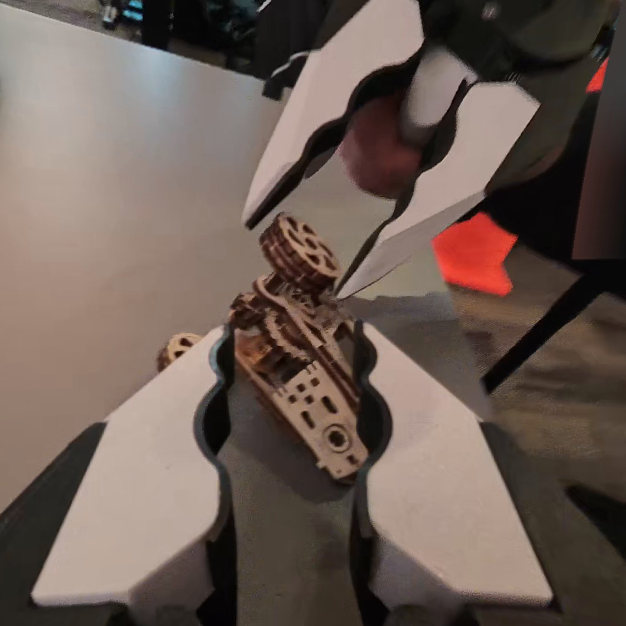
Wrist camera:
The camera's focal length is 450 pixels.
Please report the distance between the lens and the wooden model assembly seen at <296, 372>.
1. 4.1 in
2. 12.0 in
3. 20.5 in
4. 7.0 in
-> 4. 7.0 in
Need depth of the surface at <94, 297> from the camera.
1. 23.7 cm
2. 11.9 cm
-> 1. 23.7 cm
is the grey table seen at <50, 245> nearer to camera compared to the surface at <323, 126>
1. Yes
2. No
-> 2. No
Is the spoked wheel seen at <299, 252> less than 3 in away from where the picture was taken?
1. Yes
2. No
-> 2. No
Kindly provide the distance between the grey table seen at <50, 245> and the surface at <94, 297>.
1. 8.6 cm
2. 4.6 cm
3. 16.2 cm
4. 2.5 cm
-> 2. 4.6 cm
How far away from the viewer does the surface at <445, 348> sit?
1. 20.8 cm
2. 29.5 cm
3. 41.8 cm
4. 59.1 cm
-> 2. 29.5 cm
